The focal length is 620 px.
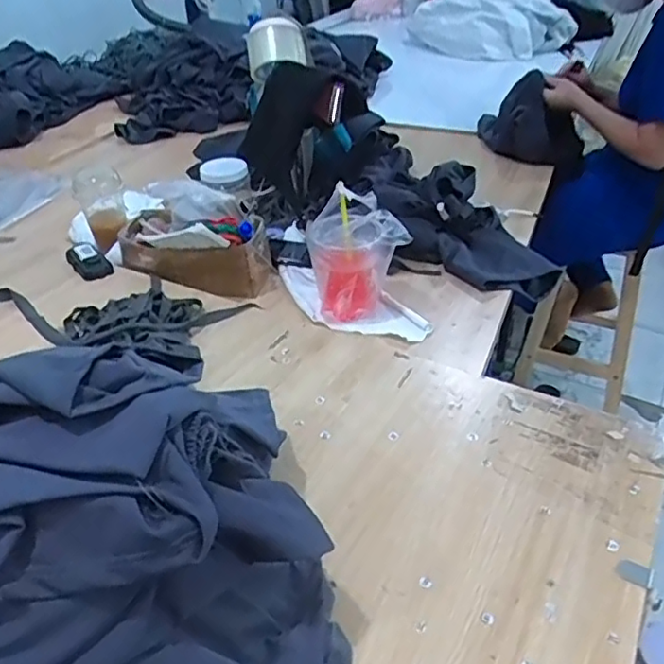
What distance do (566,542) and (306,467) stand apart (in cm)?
26.9

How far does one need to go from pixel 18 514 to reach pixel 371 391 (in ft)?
1.43

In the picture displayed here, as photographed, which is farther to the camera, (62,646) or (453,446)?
(453,446)

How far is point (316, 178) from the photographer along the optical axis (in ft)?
4.06

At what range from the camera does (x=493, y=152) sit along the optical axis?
1487mm

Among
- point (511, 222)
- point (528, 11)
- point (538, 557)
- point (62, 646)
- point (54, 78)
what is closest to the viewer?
point (62, 646)

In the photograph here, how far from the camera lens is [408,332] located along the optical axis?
93.8 centimetres

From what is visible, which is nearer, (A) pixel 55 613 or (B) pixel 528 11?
(A) pixel 55 613

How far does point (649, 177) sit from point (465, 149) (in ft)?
1.34

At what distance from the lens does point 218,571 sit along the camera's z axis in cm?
48.2

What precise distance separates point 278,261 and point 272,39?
14.60 inches

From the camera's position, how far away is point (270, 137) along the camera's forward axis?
1.00 m

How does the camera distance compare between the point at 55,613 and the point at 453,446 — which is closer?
the point at 55,613

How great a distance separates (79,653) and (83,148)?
1439mm

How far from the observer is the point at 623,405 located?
1803 mm

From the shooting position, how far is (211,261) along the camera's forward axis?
1.00m

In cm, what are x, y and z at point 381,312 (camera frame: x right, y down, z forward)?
(7.8, -3.1, 98.3)

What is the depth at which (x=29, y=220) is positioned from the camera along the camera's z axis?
3.934 feet

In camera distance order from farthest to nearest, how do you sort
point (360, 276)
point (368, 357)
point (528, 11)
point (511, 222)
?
point (528, 11)
point (511, 222)
point (360, 276)
point (368, 357)

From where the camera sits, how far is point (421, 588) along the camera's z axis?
0.56 metres

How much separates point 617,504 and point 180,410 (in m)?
0.44

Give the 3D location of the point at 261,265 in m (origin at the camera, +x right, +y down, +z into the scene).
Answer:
(-0.115, -0.109, 1.018)

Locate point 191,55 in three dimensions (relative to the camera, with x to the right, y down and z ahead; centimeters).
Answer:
(-39.6, -77.9, 175.9)
